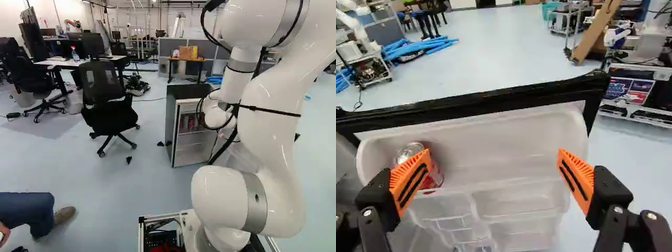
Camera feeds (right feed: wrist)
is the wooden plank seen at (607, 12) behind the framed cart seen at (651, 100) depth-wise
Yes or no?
yes

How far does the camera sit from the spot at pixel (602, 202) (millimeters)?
118 mm.

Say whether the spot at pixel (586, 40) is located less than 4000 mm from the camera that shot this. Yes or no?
yes

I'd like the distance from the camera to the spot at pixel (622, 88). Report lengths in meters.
Depth: 1.094 m.

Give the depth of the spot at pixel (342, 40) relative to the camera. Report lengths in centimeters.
That's 188.0 cm.

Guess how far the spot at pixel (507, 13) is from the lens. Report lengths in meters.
The spot at pixel (507, 13) sits about 4.850 m away.

